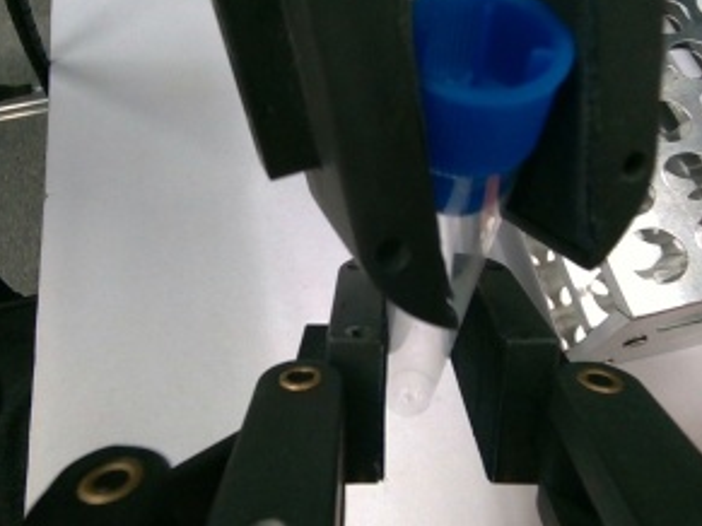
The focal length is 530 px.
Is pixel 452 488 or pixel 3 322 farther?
pixel 3 322

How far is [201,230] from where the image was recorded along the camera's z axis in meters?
0.26

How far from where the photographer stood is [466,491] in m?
0.20

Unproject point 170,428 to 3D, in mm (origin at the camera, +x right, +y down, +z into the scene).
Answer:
(-76, 69, 222)

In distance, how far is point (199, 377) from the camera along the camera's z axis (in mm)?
230

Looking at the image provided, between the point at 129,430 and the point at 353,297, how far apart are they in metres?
0.18

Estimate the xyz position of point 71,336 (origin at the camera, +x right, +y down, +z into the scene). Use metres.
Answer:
(-0.128, 0.034, 0.243)

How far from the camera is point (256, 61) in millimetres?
70

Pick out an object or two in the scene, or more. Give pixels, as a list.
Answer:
- blue cap (488, 80)

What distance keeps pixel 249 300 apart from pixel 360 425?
6.88 inches

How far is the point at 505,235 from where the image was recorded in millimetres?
245

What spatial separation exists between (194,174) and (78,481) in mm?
237

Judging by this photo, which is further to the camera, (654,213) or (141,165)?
(141,165)

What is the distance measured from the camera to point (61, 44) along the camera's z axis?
0.32m

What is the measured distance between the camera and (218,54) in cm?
31.0

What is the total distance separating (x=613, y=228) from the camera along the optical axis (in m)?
0.06

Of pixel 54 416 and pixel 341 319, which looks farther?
pixel 54 416

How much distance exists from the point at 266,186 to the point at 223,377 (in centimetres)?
9.8
